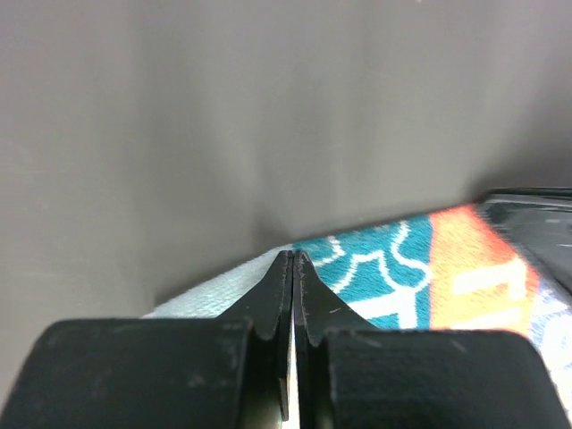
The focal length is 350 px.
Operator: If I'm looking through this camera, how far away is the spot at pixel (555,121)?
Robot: 16.5 cm
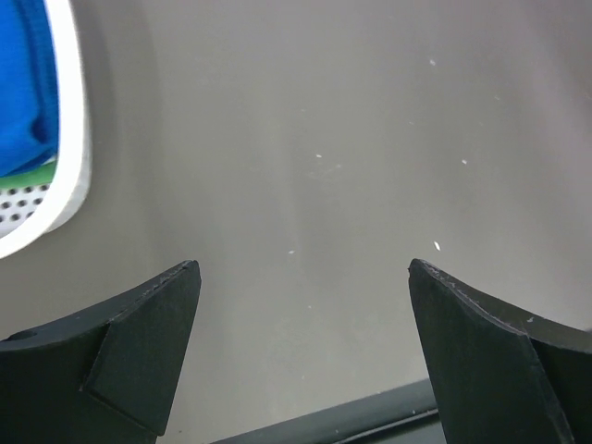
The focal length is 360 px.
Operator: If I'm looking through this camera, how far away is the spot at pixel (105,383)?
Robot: 8.1 cm
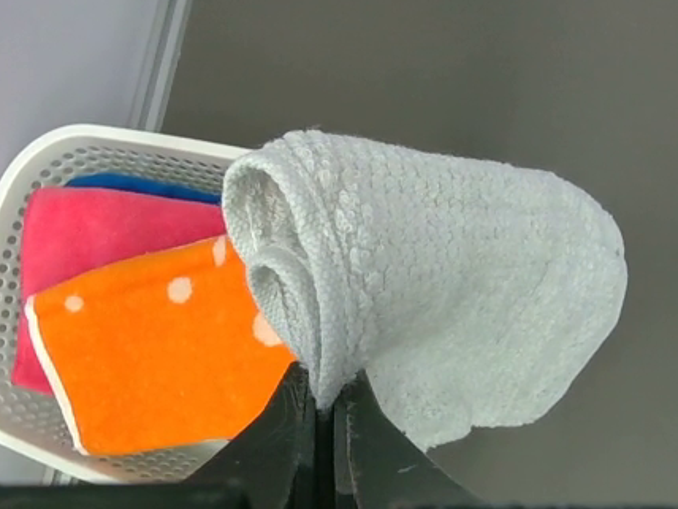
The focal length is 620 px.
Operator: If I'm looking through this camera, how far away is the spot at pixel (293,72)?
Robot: 52.2 cm
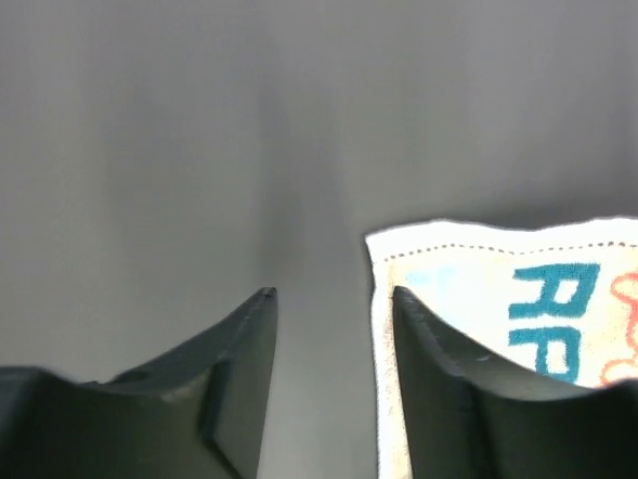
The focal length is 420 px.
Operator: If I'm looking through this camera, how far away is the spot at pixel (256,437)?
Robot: 11.4 cm
